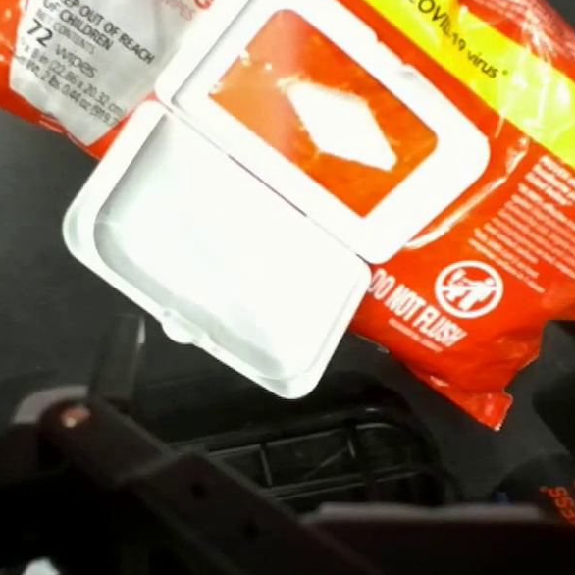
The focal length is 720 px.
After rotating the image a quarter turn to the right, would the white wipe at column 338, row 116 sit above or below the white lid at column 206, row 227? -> Below.
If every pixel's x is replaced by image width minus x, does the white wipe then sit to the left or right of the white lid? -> Left.
